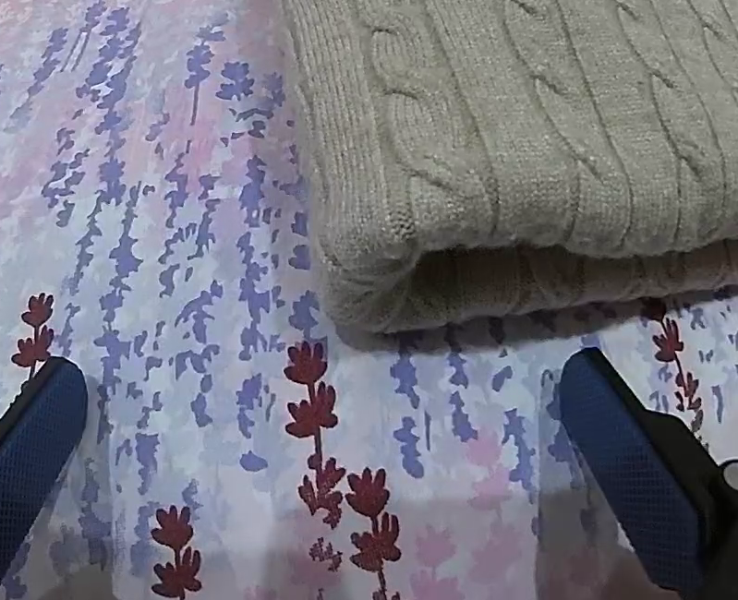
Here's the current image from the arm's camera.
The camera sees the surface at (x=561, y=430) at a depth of 0.106 meters.
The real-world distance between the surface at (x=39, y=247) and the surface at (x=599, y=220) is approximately 0.121 meters.
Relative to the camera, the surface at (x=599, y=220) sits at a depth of 0.086 meters.
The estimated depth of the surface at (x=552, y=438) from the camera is 0.106 meters.
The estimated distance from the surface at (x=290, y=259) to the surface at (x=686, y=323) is 0.094 meters.
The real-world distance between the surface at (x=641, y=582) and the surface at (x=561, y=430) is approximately 0.037 meters.
